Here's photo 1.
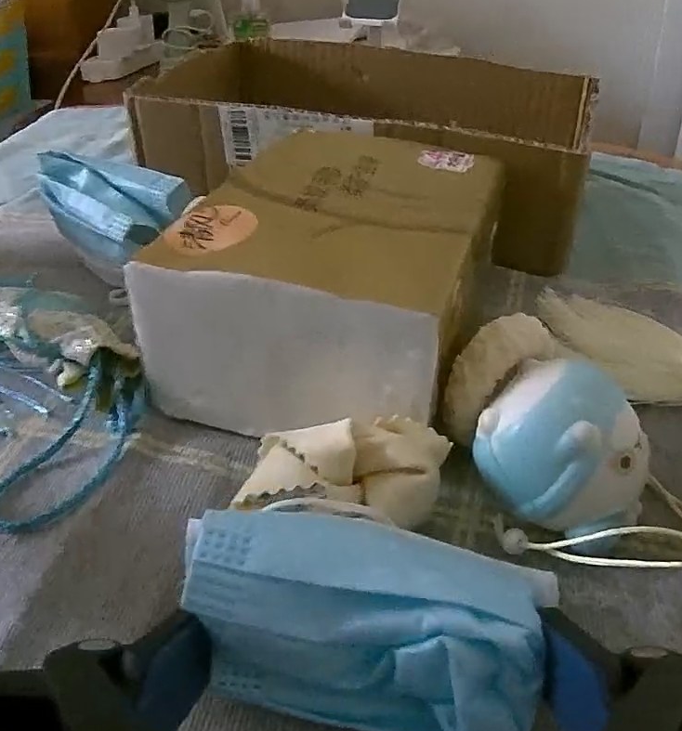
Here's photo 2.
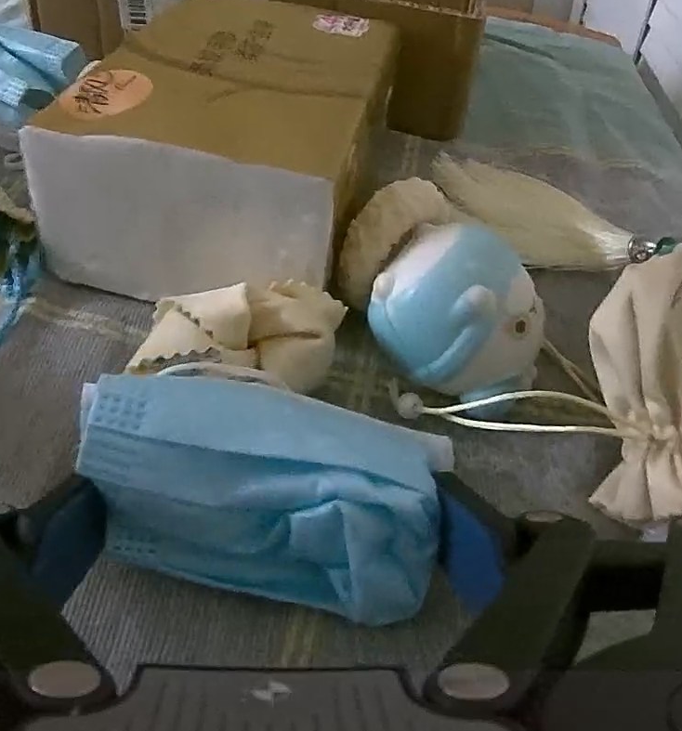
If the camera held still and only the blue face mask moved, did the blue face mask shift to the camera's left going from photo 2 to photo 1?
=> no
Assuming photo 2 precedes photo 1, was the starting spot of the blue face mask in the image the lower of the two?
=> no
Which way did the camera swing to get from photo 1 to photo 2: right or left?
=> right
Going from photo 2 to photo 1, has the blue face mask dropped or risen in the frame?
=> dropped
